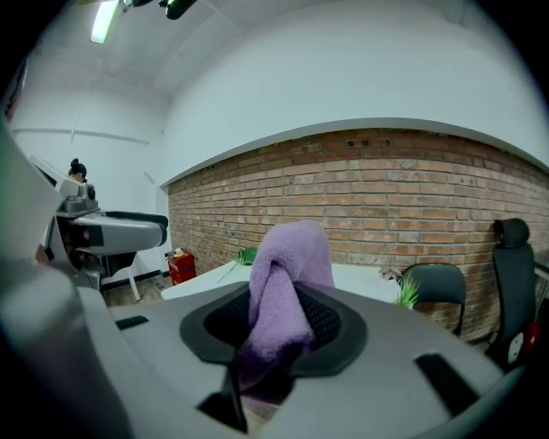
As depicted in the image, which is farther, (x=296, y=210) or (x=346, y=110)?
(x=296, y=210)

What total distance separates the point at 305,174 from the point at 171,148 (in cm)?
172.2

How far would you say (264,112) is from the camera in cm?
62.0

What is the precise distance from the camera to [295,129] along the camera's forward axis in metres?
0.558

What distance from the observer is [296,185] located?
71.6 cm

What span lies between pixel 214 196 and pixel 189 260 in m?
0.847

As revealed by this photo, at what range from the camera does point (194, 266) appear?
1341 mm

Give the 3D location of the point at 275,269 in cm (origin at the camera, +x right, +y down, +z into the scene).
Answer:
(0.1, 3.9, 9.2)

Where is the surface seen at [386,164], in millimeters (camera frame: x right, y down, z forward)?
(542, -255, 484)

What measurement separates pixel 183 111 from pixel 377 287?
7.858ft

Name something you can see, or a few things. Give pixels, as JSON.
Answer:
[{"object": "cloth", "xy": [287, 273]}]

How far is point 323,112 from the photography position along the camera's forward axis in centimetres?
47.7

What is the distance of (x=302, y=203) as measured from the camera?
2.316 ft

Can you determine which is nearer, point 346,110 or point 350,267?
point 346,110

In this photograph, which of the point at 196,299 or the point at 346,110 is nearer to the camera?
the point at 196,299

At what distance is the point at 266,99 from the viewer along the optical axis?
2.000ft

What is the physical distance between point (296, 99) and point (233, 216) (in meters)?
0.855

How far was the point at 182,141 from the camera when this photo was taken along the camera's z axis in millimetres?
1123
